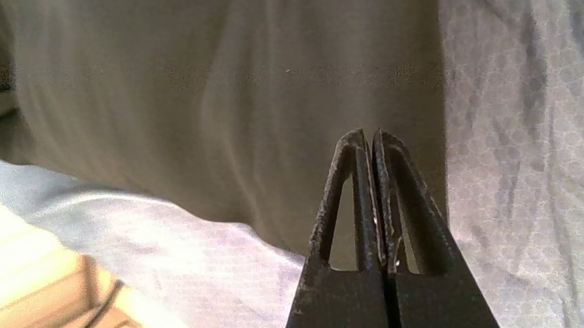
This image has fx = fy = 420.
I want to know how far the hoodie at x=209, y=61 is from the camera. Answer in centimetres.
The hoodie at x=209, y=61 sits about 21.6cm away.
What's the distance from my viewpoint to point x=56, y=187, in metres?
Point x=56, y=187 sits about 0.477m away.
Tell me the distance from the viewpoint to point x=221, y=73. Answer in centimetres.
That's 21.2cm.
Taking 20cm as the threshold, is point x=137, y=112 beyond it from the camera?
yes
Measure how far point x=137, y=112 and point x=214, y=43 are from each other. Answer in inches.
I'd say 2.6in.
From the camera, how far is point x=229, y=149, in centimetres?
Its depth is about 21.7cm.
